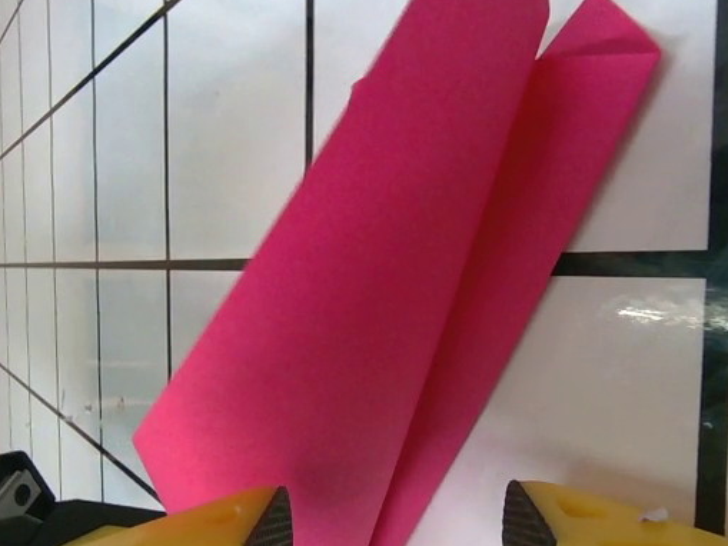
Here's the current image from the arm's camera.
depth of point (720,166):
8 cm.
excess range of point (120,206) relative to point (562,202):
18 cm.
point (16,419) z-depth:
51 cm.
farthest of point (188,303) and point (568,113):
Point (188,303).
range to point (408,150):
9 cm.
